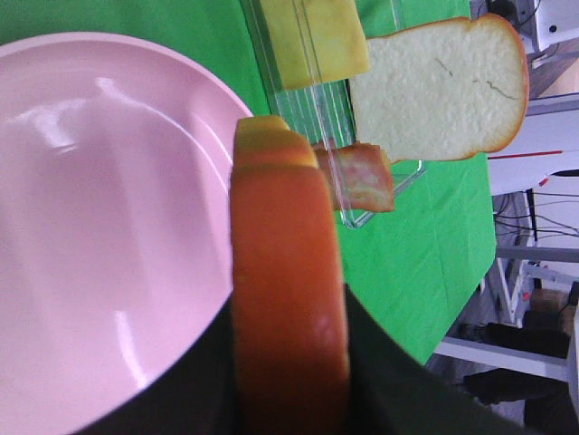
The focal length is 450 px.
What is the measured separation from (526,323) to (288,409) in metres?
3.459

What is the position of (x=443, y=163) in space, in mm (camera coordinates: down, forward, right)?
(-41, 543, 189)

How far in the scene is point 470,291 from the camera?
605 millimetres

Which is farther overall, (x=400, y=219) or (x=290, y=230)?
(x=400, y=219)

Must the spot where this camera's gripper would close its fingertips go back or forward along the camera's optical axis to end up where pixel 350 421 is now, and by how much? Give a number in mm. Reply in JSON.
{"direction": "back", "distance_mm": 47}

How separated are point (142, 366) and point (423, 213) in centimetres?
35.9

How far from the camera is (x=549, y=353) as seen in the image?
204.3 centimetres

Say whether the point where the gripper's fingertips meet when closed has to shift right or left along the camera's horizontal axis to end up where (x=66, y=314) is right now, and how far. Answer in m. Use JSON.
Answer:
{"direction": "left", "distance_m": 0.098}

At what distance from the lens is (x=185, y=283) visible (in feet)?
0.812

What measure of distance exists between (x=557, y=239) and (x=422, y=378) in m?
3.345

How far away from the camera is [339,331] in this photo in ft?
0.241

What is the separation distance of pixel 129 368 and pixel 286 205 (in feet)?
0.604

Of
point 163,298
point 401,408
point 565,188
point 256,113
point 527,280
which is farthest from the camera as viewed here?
point 527,280

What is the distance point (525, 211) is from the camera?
118.90 inches

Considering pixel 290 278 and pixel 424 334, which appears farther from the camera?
pixel 424 334

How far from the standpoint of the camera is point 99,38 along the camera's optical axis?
18.7 cm

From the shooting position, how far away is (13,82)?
175 millimetres

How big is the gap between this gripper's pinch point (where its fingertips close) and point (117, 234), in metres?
0.129

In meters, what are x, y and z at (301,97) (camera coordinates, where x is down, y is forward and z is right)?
(-0.073, 0.326, 0.010)

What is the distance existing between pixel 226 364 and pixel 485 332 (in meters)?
2.533

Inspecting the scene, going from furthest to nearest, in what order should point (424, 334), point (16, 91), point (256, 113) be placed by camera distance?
1. point (424, 334)
2. point (256, 113)
3. point (16, 91)

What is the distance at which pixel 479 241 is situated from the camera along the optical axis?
2.087ft

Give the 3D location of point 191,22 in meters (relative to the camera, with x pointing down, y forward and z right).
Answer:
(-0.102, 0.262, -0.056)

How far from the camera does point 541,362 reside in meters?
1.742

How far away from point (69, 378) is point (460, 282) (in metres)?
0.497

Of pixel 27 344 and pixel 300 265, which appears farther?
pixel 27 344

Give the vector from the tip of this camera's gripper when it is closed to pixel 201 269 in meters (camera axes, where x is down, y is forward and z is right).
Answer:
(0.009, 0.135, -0.049)
